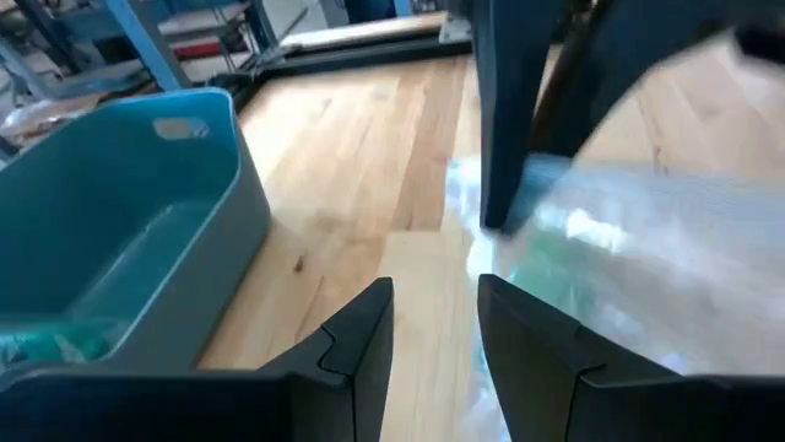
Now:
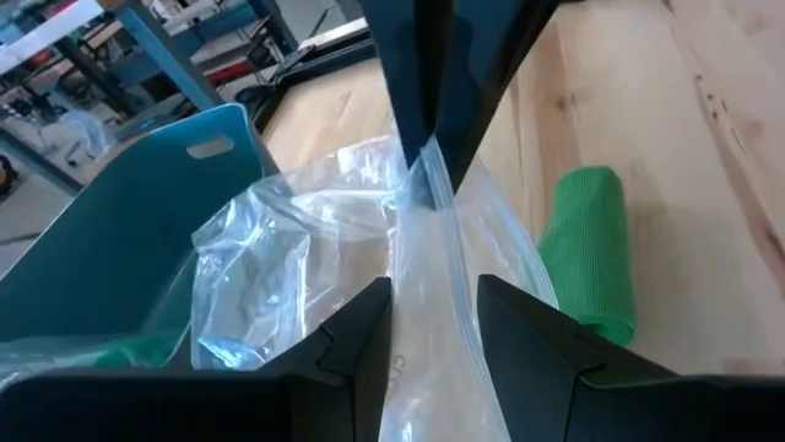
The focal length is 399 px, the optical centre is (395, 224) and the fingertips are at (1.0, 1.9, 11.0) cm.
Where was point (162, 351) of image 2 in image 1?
[98, 340]
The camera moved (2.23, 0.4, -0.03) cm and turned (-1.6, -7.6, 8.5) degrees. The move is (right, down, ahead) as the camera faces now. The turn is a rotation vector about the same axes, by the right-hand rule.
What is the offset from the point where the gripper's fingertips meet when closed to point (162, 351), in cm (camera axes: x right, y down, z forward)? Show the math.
Match in image 1: (98, 340)
Lens distortion: small
With the camera's turn undone = (98, 340) rotated by (1.6, 7.6, -8.5) degrees = (192, 354)
Shift in x = 192 - 162 = 30 px
Pixels from centre = 192 - 395 = -203 px
Depth = (focal length * move right - pixels from centre * move ahead) / shift = (399 * 2.23 - (-203) * (-0.03)) / 30 = (889.77 - 6.09) / 30 = 883.68 / 30 = 29.5 cm
Right of the camera ~ -17.4 cm
Down from the camera ~ 9.5 cm
From the fingertips = (right, down, depth) - fingertips = (-17.4, 9.5, 29.5) - (1.0, 1.9, 11.0) = (-18.4, 7.6, 18.5) cm
Between the fingers? no
